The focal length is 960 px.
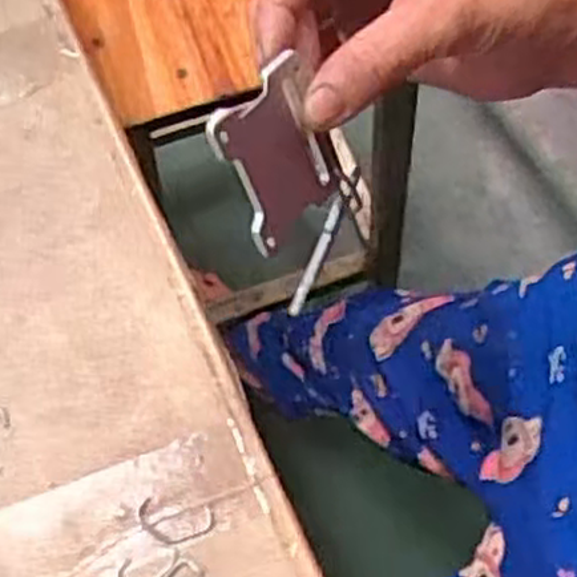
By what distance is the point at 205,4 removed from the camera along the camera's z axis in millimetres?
723

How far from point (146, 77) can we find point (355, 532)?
62.8cm

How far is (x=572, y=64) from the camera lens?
33.6cm

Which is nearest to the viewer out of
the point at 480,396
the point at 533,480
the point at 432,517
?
the point at 533,480

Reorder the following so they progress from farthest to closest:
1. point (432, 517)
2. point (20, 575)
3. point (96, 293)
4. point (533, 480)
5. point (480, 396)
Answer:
1. point (432, 517)
2. point (480, 396)
3. point (533, 480)
4. point (96, 293)
5. point (20, 575)

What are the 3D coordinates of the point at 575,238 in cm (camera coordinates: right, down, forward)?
(42.2, -7.6, 143.8)

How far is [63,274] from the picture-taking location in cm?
47.5

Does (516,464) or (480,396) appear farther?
(480,396)

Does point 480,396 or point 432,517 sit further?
point 432,517

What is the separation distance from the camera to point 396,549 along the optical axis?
1125 millimetres

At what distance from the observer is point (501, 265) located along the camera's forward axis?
1.438m

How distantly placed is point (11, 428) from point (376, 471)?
0.721 m

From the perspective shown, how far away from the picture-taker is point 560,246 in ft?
4.723

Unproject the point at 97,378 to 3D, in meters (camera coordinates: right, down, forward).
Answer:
(-0.091, 0.042, 0.457)

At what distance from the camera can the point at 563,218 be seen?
4.658 ft

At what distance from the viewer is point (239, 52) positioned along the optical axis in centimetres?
71.9

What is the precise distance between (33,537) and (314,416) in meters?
0.685

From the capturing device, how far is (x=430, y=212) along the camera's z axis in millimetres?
1363

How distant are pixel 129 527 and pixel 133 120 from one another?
35.1 centimetres

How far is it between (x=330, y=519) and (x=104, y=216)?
0.719 meters

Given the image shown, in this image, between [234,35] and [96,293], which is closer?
[96,293]

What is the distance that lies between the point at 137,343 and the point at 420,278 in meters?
0.999

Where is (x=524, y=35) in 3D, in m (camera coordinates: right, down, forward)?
(0.076, -0.082, 0.307)
